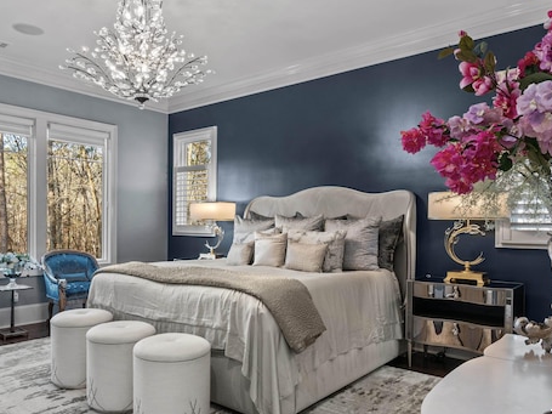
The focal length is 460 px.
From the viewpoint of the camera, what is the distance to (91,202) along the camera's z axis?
605cm

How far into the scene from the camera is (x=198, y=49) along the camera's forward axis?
4.87 m

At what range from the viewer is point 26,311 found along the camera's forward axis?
5.23m

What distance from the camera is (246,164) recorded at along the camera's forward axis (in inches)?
233

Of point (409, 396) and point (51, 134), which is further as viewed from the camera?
point (51, 134)

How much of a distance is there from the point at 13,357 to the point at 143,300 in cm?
161

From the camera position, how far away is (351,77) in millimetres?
5032

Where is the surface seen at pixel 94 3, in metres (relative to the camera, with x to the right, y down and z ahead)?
(-1.51, -1.68, 3.81)

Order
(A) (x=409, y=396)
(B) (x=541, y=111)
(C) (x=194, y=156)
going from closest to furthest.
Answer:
(B) (x=541, y=111)
(A) (x=409, y=396)
(C) (x=194, y=156)

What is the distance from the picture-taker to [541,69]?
1.28 meters

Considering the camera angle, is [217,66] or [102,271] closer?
[102,271]

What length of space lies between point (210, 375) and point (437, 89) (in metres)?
3.28

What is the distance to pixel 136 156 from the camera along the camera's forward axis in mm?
6471

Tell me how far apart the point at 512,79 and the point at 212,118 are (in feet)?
17.3

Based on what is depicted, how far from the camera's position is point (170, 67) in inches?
135

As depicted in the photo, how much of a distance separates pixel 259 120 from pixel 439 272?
2826 millimetres

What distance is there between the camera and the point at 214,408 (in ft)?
9.65

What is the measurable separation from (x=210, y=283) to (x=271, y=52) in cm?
297

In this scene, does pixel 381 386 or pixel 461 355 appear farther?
pixel 461 355

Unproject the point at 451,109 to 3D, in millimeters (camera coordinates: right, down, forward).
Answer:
(1582, -872, 4310)

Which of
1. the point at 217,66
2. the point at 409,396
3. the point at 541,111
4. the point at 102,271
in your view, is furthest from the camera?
the point at 217,66

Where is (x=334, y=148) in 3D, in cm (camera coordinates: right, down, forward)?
(63, -63, 512)

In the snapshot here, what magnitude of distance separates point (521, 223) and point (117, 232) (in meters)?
4.78
